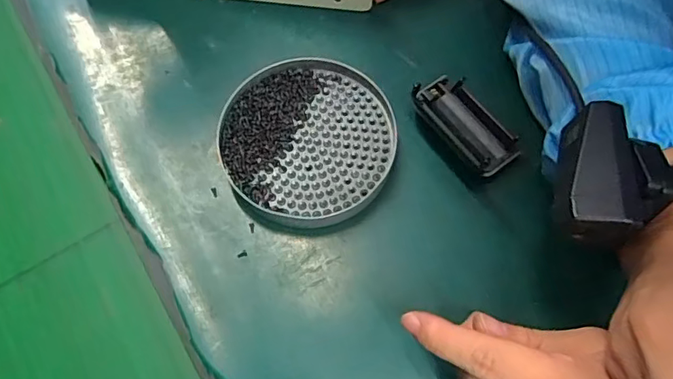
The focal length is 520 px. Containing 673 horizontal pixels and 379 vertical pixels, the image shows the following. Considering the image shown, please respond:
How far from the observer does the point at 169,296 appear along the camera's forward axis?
315mm

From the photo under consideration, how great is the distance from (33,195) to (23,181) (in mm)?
13

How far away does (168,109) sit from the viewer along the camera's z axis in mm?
369

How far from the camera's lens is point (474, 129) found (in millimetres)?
352

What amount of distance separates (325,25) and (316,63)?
5.0 centimetres

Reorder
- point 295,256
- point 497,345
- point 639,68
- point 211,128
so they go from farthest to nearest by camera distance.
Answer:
point 211,128 → point 295,256 → point 639,68 → point 497,345

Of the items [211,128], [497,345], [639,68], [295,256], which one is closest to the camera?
[497,345]

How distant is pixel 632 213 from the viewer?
0.239m

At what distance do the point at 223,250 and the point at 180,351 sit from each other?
0.066 metres

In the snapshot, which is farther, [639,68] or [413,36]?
[413,36]

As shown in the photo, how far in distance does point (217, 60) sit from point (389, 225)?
0.581 feet

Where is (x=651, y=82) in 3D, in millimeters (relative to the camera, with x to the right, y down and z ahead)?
(166, -57, 275)

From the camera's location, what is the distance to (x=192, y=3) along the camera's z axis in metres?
0.403

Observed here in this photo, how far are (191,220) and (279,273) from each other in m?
0.067

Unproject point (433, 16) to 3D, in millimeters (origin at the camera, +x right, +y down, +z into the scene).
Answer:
(73, -131, 396)

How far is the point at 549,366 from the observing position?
0.237m

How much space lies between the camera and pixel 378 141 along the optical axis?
1.137 ft

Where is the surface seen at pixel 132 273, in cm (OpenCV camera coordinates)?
(-13.1, 5.4, 33.6)

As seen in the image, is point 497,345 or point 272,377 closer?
point 497,345

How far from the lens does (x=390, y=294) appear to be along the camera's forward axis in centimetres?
32.1

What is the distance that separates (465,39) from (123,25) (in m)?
0.259

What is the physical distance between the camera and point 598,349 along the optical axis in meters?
0.256

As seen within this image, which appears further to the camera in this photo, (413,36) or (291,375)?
(413,36)
